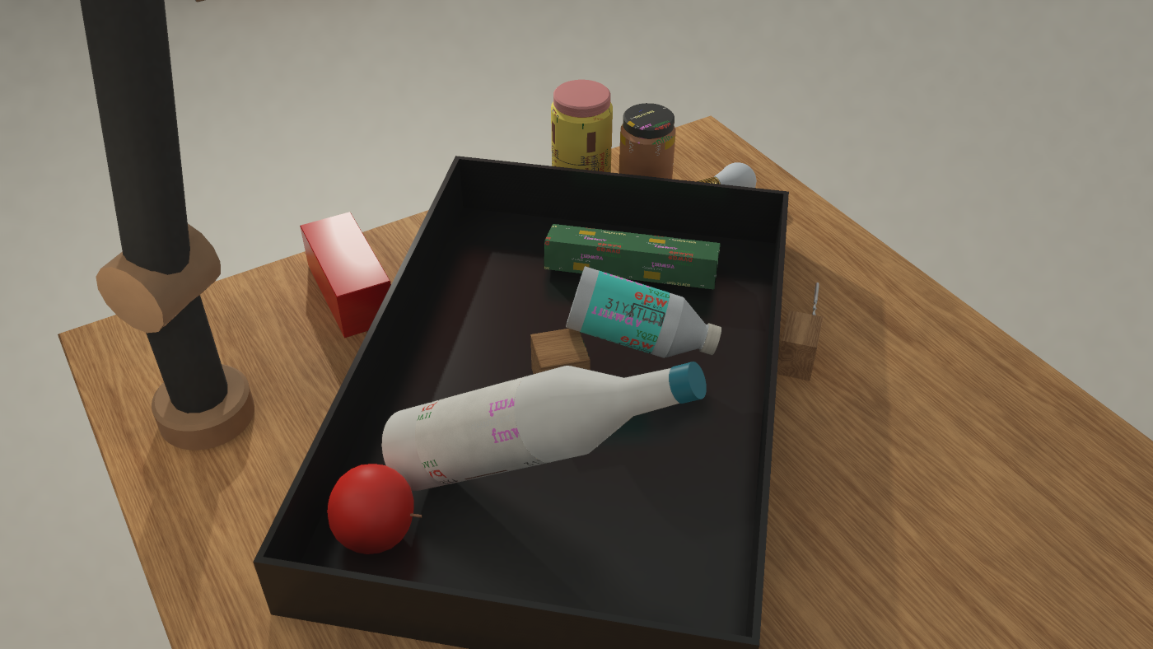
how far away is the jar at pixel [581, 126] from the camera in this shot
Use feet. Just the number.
4.2
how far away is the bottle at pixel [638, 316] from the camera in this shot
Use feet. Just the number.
3.4
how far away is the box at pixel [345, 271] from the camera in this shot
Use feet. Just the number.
3.7
